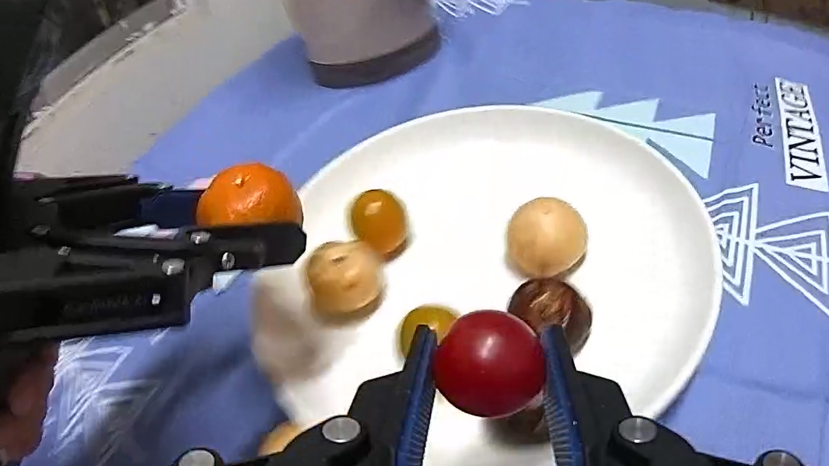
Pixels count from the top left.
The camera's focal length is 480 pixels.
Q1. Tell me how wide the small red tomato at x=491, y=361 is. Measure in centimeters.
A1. Roughly 2.7 cm.

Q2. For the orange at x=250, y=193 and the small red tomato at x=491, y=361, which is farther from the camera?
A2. The orange.

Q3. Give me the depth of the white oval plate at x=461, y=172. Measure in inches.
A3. Roughly 13.1 in.

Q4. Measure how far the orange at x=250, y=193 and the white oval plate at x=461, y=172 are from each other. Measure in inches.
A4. Roughly 7.0 in.

